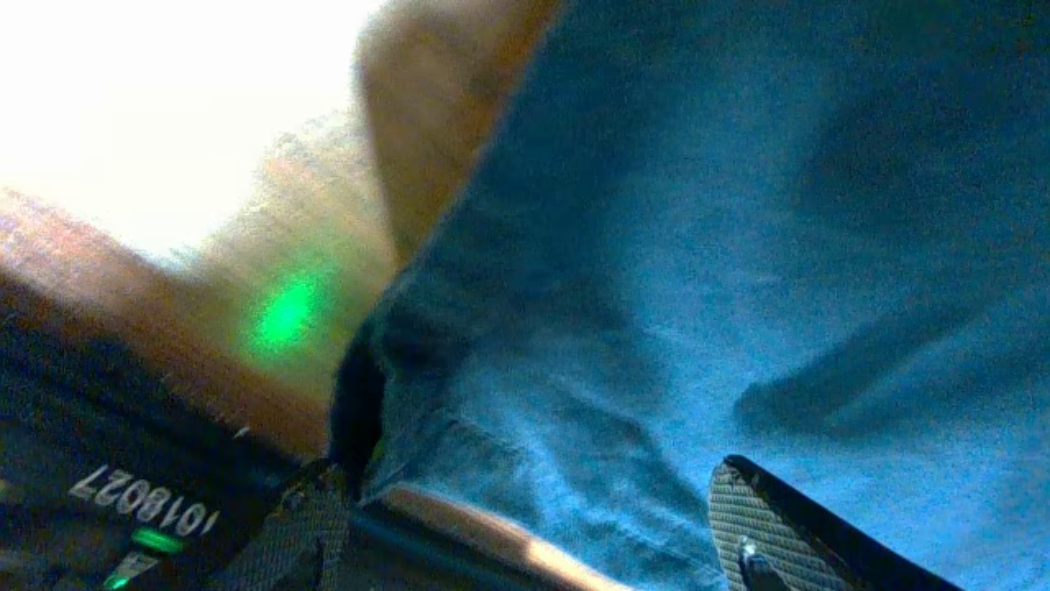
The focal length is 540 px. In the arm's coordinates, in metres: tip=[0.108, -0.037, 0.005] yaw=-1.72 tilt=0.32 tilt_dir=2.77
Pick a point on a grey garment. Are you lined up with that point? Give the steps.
Grey garment: at (727, 273)
Where the gripper would land: (532, 399)
Gap right in the picture ≈ 0.030 m
Gap up in the picture ≈ 0.038 m
Picture right, in the arm's axes = (cos(yaw), sin(yaw)) = (cos(-1.72), sin(-1.72)) = (-0.149, -0.989)
Picture up, in the arm's axes = (-sin(yaw), cos(yaw)) = (0.989, -0.149)
Move = gap right × picture right + gap up × picture up = 0.030 × (-0.149, -0.989) + 0.038 × (0.989, -0.149) = (0.033, -0.035) m
Target = tip + move = (0.108, -0.037) + (0.033, -0.035) = (0.141, -0.072) m
Distance to move = √(0.033² + (-0.035)²) = 0.048 m
Lined up (within 0.02 m)? 0.048 ≥ 0.02, so no
